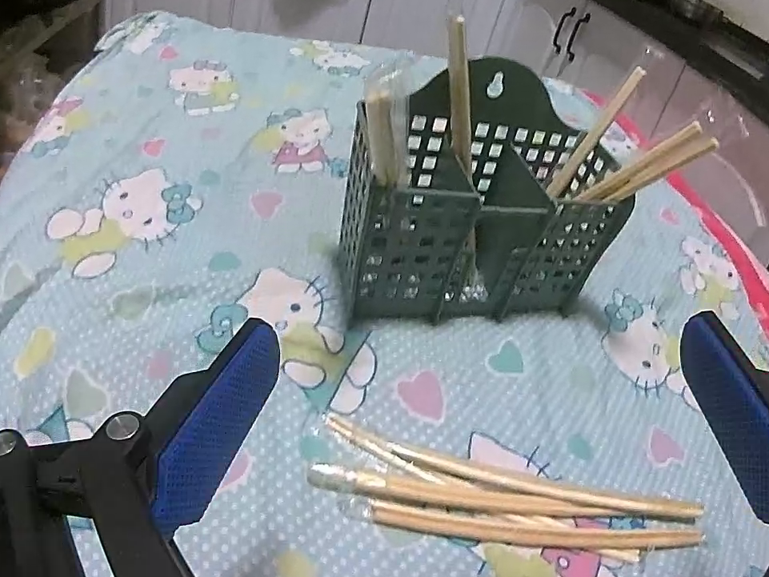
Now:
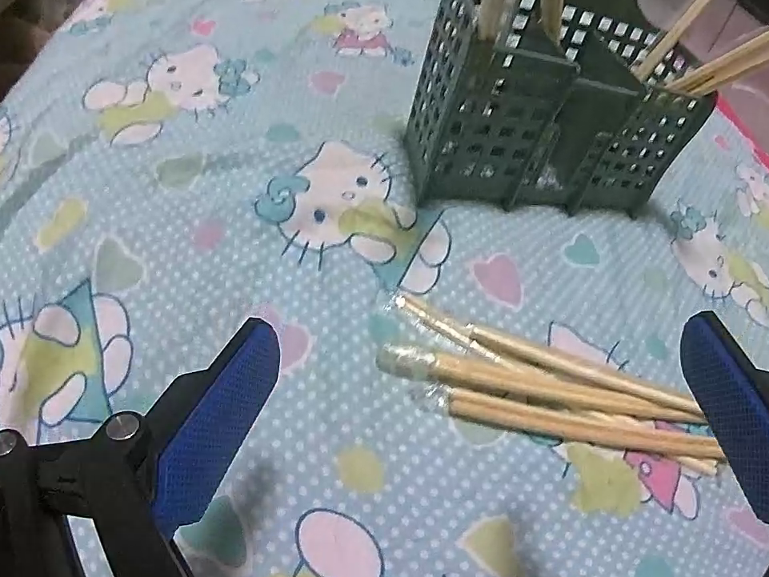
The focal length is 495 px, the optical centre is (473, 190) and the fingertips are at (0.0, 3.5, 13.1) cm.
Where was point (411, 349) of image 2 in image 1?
[336, 467]
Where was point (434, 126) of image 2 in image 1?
[353, 257]
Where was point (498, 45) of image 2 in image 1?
[401, 187]
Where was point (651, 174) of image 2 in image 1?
[578, 275]
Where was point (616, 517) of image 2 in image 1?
out of view
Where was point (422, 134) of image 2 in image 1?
[347, 262]
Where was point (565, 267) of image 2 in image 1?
[488, 377]
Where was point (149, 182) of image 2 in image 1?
[107, 315]
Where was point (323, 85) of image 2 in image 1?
[262, 207]
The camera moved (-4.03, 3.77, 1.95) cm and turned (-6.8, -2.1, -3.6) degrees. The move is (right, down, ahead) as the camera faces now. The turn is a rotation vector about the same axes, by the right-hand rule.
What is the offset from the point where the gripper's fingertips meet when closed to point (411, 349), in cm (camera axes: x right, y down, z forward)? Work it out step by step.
In image 1: (336, 467)
Lens distortion: too large to triangulate
Depth ≈ 21.4 cm
Right of the camera ≈ -2.8 cm
Down from the camera ≈ 7.2 cm
From the fingertips = (right, down, depth) − fingertips = (-2.8, 7.2, 21.4) − (0.0, 3.5, 13.1) = (-2.8, 3.7, 8.3) cm
Between the fingers? no
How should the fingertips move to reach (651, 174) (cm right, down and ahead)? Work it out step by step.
In image 1: (578, 275)
Lens distortion: too large to triangulate
Depth ≈ 33.6 cm
Right of the camera ≈ 12.7 cm
Down from the camera ≈ -1.1 cm
From the fingertips = (right, down, depth) − fingertips = (12.7, -1.1, 33.6) − (0.0, 3.5, 13.1) = (12.7, -4.6, 20.5) cm
Between the fingers? no
